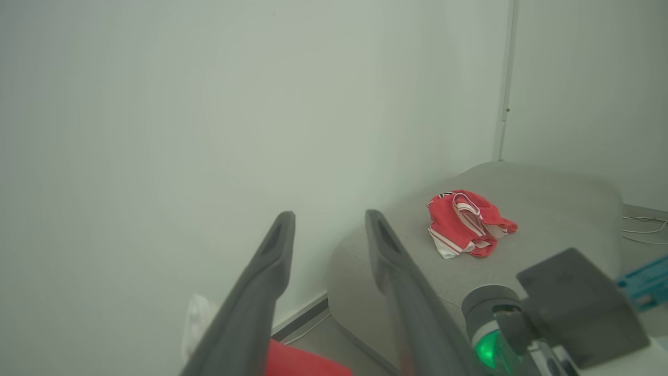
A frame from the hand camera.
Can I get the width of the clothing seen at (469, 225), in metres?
0.158 metres

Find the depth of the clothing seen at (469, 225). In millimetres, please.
550 millimetres

